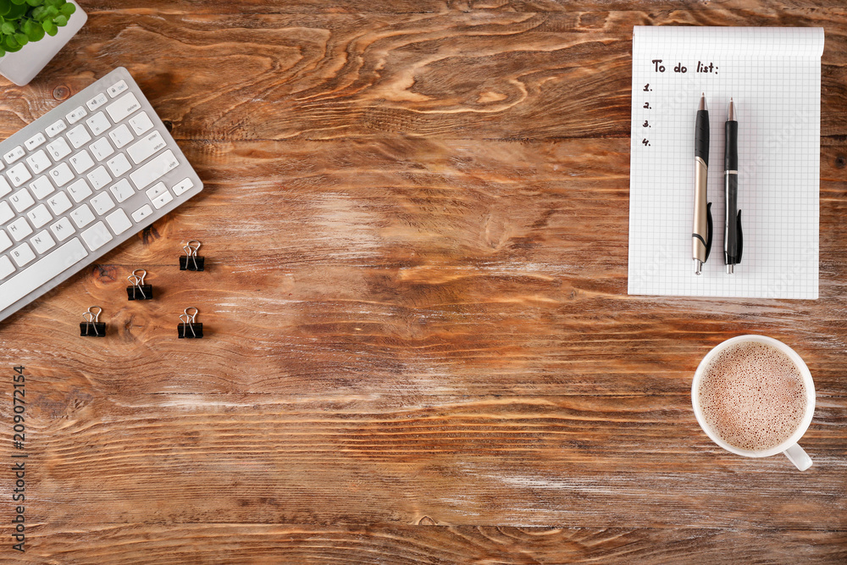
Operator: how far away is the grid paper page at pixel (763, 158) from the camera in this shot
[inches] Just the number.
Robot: 19.7
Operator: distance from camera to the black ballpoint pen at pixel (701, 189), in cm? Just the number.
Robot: 49.0
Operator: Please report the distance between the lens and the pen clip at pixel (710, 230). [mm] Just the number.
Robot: 496
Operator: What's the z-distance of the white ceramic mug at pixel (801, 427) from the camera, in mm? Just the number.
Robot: 474
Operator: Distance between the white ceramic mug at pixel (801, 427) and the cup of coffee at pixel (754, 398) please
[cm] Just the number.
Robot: 3.7
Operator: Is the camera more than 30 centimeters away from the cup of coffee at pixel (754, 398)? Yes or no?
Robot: yes
